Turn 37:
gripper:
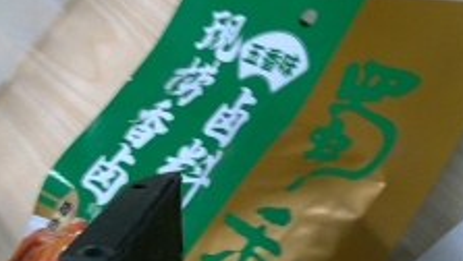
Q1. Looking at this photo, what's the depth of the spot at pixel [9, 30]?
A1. 0.248 meters

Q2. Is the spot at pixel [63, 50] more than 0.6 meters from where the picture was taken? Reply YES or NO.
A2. NO

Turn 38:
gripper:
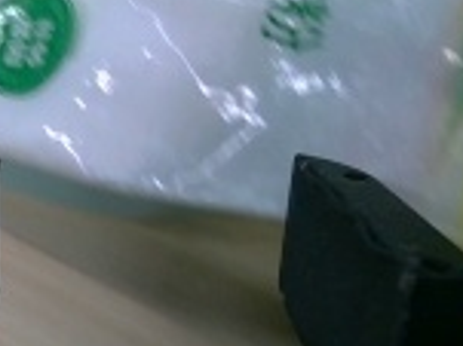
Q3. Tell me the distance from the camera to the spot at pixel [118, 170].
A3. 0.133 meters

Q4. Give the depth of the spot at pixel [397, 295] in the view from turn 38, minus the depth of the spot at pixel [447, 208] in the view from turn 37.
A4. -0.069 meters

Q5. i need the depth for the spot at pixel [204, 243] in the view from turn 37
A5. 0.147 meters

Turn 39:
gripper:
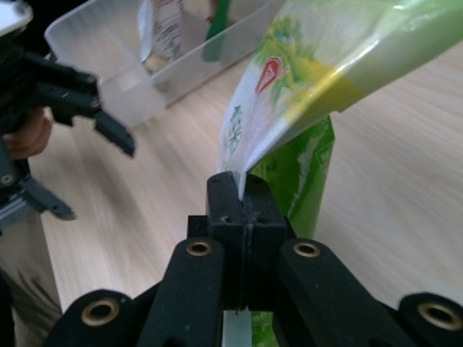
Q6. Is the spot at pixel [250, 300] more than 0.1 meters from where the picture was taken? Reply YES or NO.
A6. NO

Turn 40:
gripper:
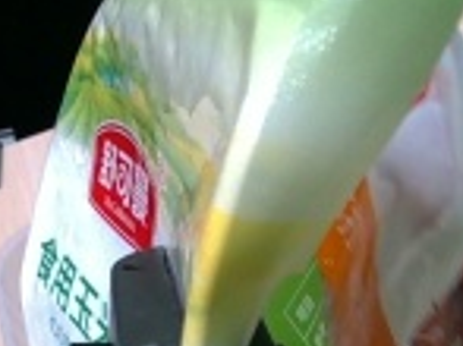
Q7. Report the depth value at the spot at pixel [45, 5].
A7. 0.945 meters

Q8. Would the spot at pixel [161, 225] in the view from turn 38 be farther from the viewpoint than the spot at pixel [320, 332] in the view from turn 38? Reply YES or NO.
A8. YES

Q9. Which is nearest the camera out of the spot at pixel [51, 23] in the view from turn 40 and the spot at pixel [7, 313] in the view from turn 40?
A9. The spot at pixel [7, 313] in the view from turn 40

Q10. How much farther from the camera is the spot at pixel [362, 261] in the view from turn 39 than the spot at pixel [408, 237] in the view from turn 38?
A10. 0.138 meters

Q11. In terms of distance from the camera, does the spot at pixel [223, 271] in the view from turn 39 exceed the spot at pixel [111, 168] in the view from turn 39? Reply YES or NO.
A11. NO

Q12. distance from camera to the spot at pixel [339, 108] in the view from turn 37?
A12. 0.141 meters

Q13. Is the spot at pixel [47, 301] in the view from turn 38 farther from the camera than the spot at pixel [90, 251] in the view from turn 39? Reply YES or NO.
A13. NO

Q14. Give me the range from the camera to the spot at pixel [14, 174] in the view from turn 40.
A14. 0.454 meters

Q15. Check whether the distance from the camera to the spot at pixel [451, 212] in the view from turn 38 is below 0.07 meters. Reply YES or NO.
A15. NO

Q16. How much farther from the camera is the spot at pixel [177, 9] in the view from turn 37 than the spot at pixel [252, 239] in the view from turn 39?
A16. 0.156 meters

